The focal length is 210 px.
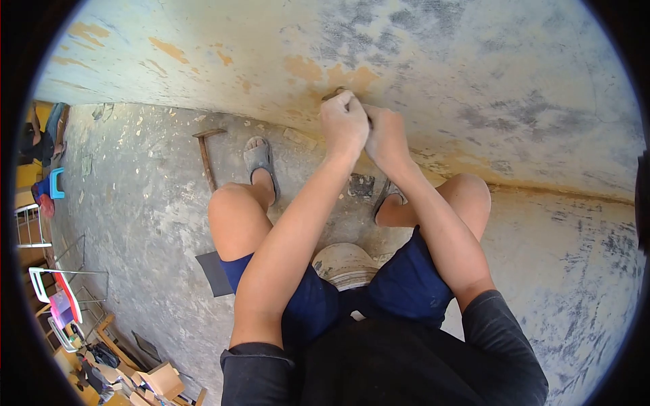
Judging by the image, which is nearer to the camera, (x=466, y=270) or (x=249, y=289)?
(x=249, y=289)

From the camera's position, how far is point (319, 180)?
0.869 ft

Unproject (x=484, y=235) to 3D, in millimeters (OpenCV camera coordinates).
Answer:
(538, 112, 592)

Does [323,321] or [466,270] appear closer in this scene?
[466,270]

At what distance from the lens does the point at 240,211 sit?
0.905 feet

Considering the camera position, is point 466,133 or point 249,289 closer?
point 249,289

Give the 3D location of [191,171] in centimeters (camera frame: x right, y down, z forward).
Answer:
(-62.1, -13.9, 75.0)

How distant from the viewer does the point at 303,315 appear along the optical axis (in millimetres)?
335

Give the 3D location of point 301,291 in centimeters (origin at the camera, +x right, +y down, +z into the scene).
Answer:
(-5.8, 15.9, 34.9)

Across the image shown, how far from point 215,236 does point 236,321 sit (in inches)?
5.27

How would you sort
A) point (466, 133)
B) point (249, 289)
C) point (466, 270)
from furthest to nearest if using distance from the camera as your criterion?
point (466, 133) → point (466, 270) → point (249, 289)

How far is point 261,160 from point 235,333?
0.612 metres

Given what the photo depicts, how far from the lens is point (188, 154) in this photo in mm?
736

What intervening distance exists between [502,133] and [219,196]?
1.546 ft

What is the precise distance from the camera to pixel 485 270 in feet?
0.894

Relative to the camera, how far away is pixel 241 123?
748 millimetres

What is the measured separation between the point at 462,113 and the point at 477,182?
142 mm

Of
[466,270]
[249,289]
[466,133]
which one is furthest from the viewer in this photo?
[466,133]

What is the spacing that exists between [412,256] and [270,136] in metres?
0.672

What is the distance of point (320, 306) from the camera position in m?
0.372

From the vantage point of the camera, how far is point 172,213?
30.31 inches

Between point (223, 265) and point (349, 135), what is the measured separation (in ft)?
0.915

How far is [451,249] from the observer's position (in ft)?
0.956
